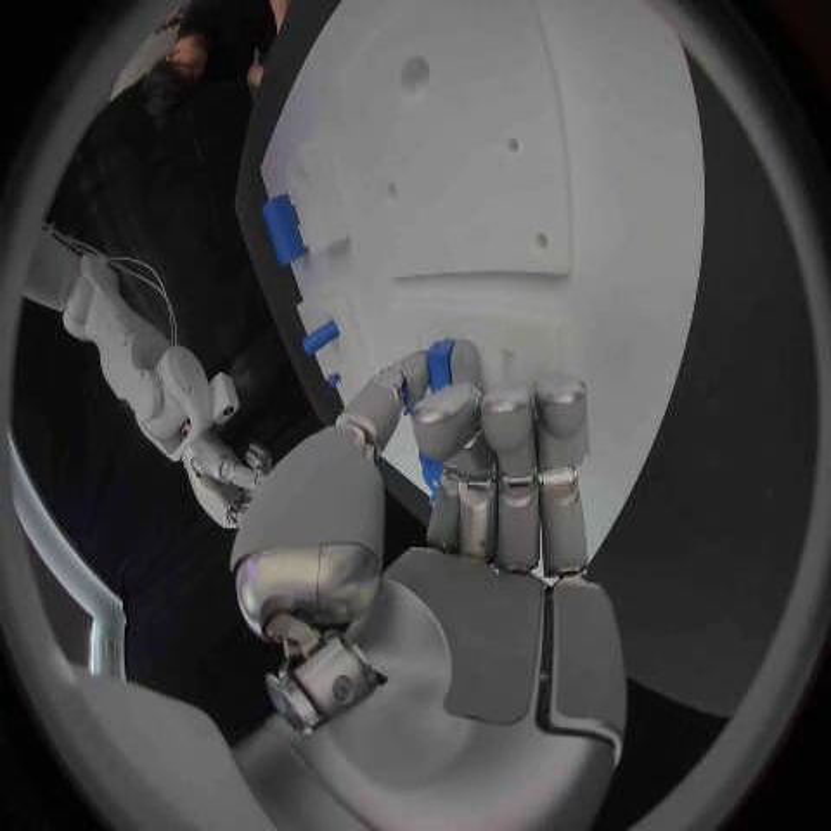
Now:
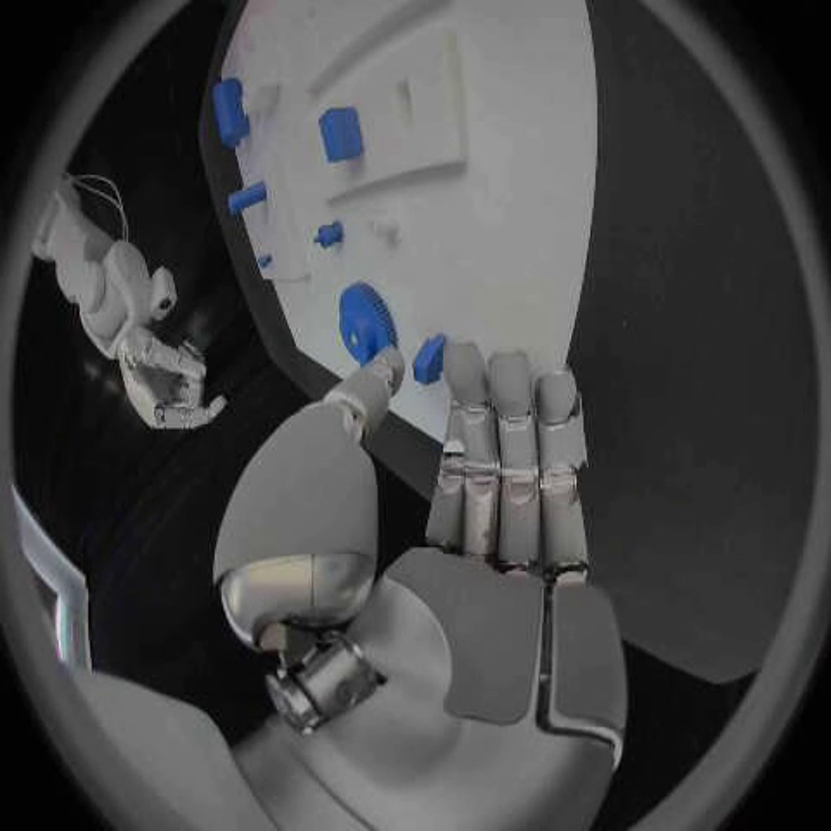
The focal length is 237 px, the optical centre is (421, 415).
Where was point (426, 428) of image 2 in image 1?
hidden
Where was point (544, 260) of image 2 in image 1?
[602, 485]
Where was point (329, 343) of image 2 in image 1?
[398, 456]
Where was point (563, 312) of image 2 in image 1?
[609, 512]
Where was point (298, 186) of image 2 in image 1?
[375, 341]
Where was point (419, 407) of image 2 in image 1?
hidden
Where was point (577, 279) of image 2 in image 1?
[622, 499]
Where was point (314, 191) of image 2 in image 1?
[396, 357]
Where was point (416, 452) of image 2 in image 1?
hidden
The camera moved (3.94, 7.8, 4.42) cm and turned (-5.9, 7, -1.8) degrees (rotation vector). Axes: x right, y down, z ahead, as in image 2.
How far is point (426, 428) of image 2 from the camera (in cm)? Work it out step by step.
Match in image 1: hidden, so can't triangulate
Estimated depth ≈ 21.3 cm
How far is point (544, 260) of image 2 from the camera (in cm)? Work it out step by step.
Match in image 1: (602, 485)
Lens distortion: too large to triangulate
Estimated depth ≈ 8.6 cm
